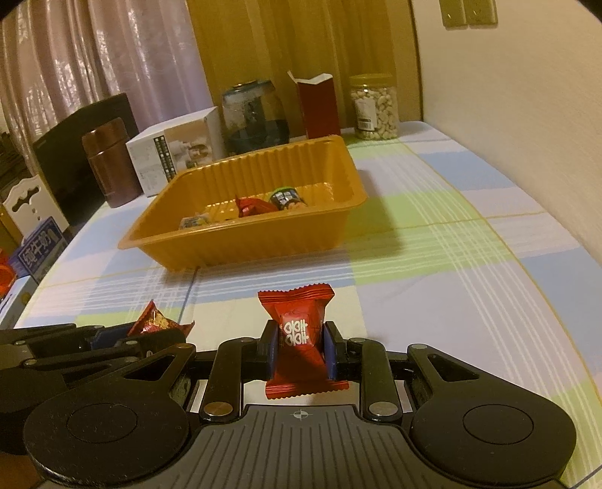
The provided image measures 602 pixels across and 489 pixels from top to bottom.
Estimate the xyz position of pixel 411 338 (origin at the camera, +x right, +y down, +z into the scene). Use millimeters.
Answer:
(85, 60, 199)

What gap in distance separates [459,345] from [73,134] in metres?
1.050

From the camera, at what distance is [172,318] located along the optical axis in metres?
0.265

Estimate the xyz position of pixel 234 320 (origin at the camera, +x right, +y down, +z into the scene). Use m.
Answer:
(-0.061, 0.055, 0.249)

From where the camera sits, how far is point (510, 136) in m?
0.318

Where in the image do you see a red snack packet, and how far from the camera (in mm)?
(297, 339), 129 mm

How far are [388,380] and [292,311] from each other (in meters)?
0.077

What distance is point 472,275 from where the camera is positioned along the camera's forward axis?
0.229 metres

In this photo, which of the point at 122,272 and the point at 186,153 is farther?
the point at 186,153

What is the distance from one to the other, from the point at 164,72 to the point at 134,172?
1049mm

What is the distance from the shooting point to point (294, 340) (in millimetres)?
128

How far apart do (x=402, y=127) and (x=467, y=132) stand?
7.05 inches

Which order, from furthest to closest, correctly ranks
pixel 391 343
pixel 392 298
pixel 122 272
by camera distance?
1. pixel 122 272
2. pixel 392 298
3. pixel 391 343

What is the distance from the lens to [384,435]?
0.048 m

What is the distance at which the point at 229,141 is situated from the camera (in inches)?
21.38

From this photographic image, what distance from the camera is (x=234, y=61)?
1.676ft

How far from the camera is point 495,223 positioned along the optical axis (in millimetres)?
276

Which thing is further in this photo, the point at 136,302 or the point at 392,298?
the point at 136,302
